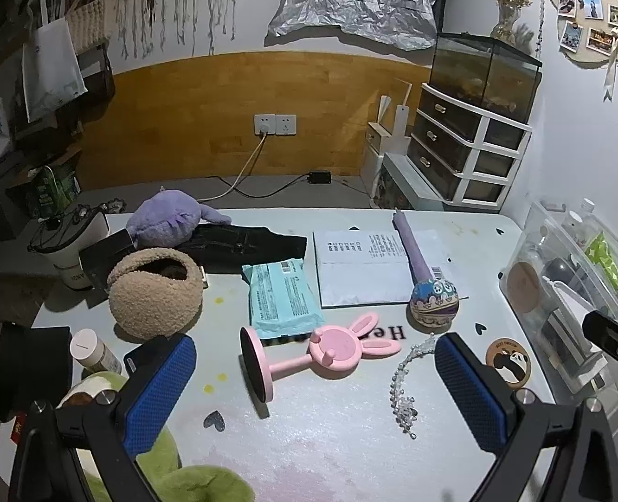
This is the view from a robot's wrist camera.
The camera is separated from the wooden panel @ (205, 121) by 100.9 centimeters.
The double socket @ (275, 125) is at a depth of 105.3 centimeters.
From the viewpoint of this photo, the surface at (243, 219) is 60.8 centimeters away.
